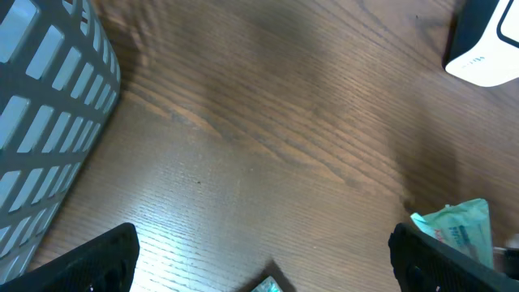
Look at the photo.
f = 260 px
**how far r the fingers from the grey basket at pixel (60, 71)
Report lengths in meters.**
0.131 meters.

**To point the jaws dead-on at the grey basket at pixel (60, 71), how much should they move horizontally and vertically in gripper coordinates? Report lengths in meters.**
Left by 0.102 meters and up by 0.048 meters.

